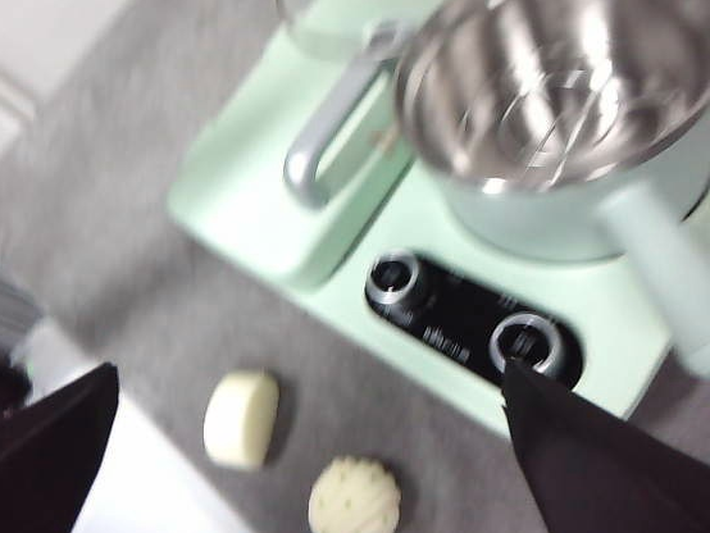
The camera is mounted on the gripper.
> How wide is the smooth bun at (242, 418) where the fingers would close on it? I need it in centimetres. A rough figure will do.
Around 5 cm across.
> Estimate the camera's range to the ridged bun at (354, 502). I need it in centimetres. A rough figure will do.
I'd say 34 cm.
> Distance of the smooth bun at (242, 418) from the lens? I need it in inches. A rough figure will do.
About 15 in.
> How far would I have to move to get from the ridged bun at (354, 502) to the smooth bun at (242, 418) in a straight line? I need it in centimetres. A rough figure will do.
9 cm
